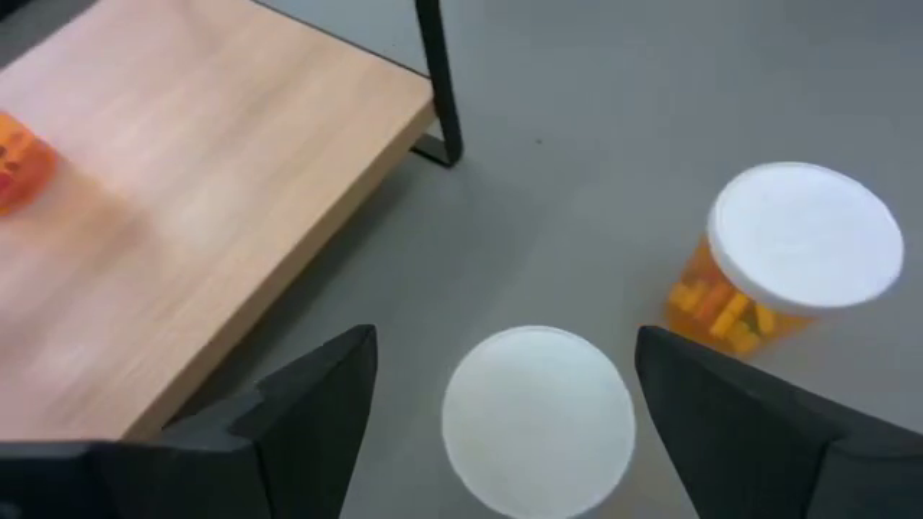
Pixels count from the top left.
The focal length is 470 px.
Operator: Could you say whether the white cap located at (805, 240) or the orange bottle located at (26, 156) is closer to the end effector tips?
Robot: The white cap
